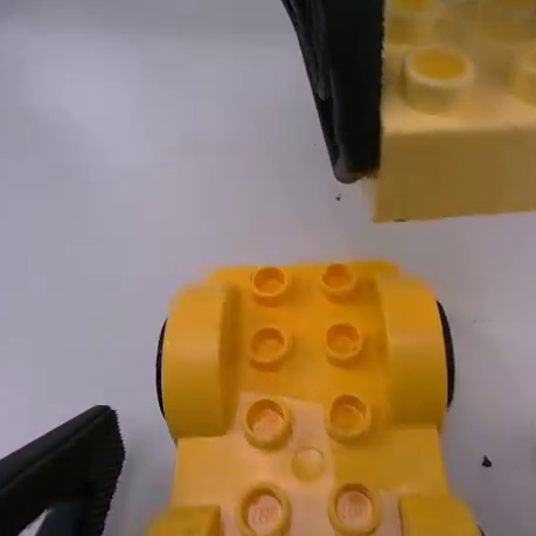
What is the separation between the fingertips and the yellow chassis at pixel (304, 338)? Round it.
About 2 centimeters.
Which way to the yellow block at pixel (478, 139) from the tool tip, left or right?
Right.
